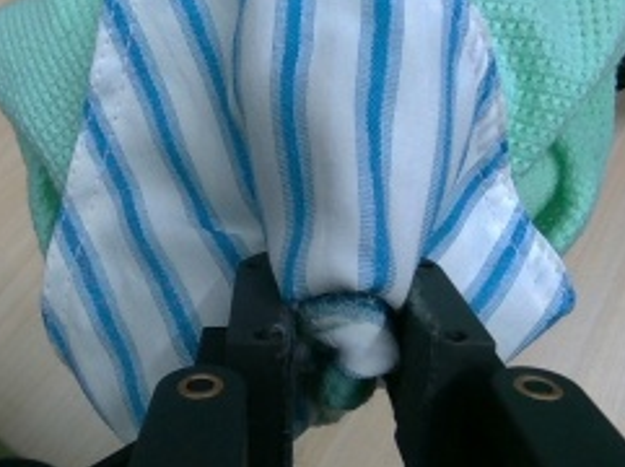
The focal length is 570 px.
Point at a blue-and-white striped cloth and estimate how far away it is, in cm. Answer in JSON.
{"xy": [294, 133], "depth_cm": 8.1}
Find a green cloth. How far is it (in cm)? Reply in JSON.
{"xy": [566, 1], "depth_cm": 9.9}
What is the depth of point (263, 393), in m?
0.077
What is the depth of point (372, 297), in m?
0.087
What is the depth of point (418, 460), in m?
0.080
